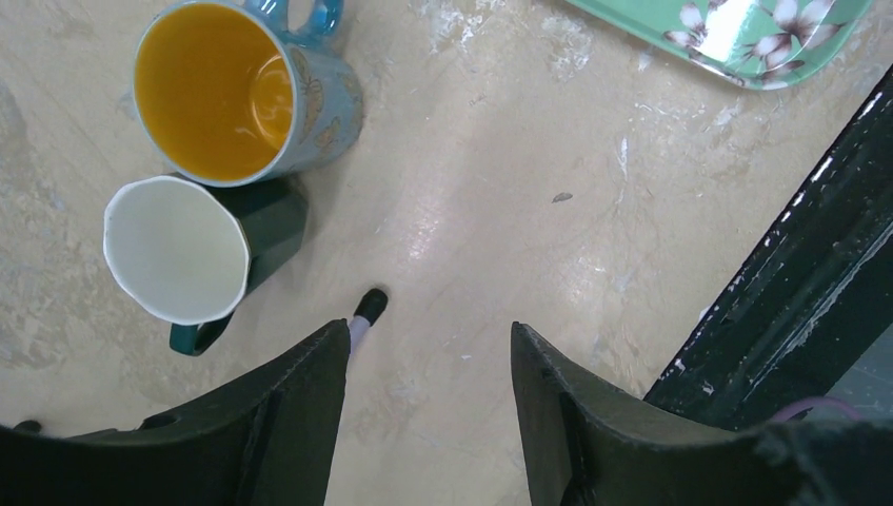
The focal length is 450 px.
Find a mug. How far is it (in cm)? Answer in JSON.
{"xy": [199, 241], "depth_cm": 24.5}
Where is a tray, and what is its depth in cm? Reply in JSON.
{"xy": [763, 42], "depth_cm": 28.4}
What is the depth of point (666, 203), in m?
0.321
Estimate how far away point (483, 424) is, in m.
0.384
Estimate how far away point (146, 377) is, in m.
0.401
